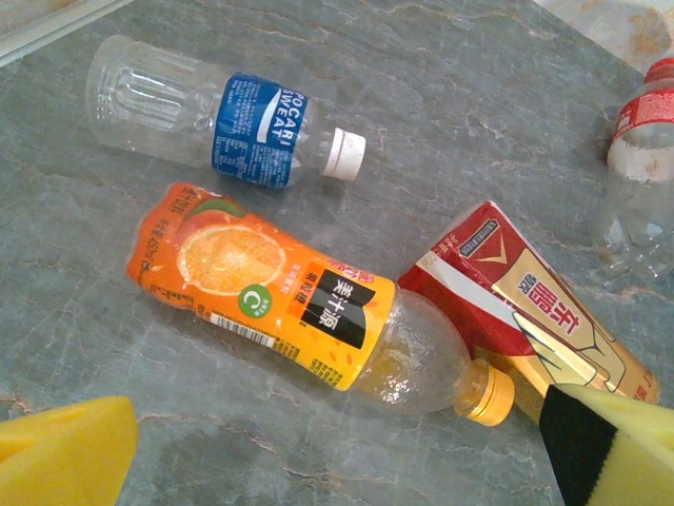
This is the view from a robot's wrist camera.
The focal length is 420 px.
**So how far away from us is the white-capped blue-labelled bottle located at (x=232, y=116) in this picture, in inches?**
Roughly 9.1 in from the viewpoint.

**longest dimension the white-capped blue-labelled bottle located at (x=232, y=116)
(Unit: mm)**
About 159 mm.

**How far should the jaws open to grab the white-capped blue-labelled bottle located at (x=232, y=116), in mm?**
I'd say 57 mm.

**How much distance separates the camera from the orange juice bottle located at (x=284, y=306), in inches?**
Depth: 7.6 in.

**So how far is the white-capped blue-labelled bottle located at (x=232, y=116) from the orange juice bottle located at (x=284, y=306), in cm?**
Roughly 11.3 cm in a straight line.

